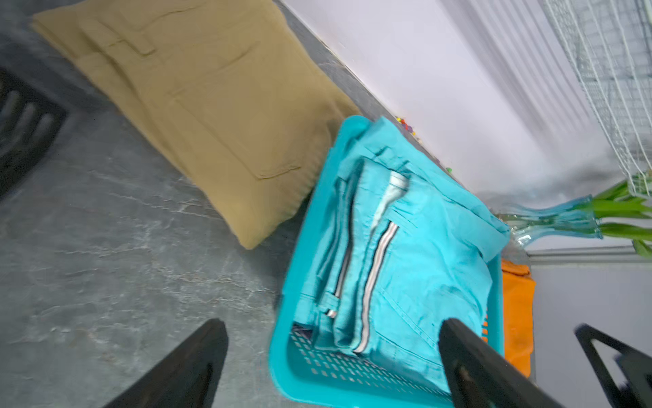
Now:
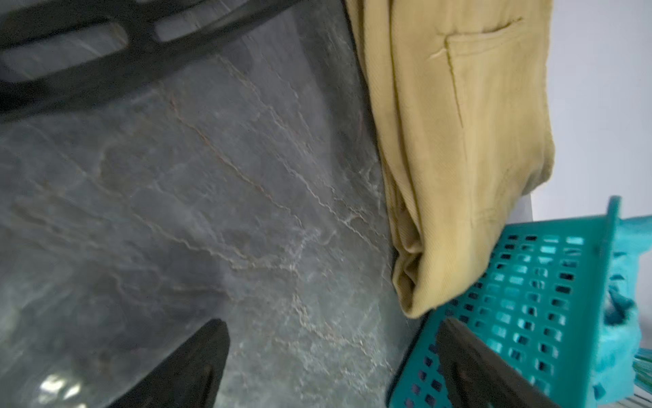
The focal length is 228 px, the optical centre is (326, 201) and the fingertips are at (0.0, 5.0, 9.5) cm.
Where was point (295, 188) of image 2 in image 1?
[128, 204]
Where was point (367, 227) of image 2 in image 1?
[202, 209]
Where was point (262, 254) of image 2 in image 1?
[118, 245]
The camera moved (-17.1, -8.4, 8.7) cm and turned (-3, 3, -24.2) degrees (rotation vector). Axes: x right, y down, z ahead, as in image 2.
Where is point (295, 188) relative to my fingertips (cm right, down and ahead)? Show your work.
Match in image 1: (128, 204)
Lens distortion: small
Corrected for the turn = (128, 204) rotated by (3, -3, 24.2) degrees = (124, 103)
Disparity in x = 124 - 295 = -171 px
Pixels from centre = 124 - 326 = -202 px
Depth = (focal length * move right - pixels from centre * move ahead) / disparity = (228 * (-17.1) - (-202) * 8.7) / (-171) = (-3898.8 - (-1757.4)) / (-171) = -2141.4 / (-171) = 12.5 cm
Right of the camera = (x - centre x) * depth / focal length = (295 - 326) * 12.5 / 228 = -1.7 cm
Down from the camera = (y - centre y) * depth / focal length = (188 - 201) * 12.5 / 228 = -0.7 cm
From the fingertips = (right, down, depth) - fingertips = (-1.7, -0.7, 12.5) - (0.0, 5.0, 9.5) = (-1.7, -5.7, 3.0) cm
Would closing now pinch that exact spot? no
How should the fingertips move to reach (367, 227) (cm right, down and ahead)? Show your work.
Match in image 1: (202, 209)
Lens distortion: small
Corrected for the turn = (202, 209) rotated by (3, -3, 24.2) degrees = (196, 142)
Disparity in x = 196 - 367 = -171 px
Pixels from centre = 196 - 326 = -130 px
Depth = (focal length * move right - pixels from centre * move ahead) / disparity = (228 * (-17.1) - (-130) * 8.7) / (-171) = (-3898.8 - (-1131)) / (-171) = -2767.8 / (-171) = 16.2 cm
Right of the camera = (x - centre x) * depth / focal length = (367 - 326) * 16.2 / 228 = 2.9 cm
Down from the camera = (y - centre y) * depth / focal length = (227 - 201) * 16.2 / 228 = 1.8 cm
From the fingertips = (right, down, depth) - fingertips = (2.9, 1.8, 16.2) - (0.0, 5.0, 9.5) = (2.9, -3.2, 6.7) cm
Would closing now pinch that exact spot? no
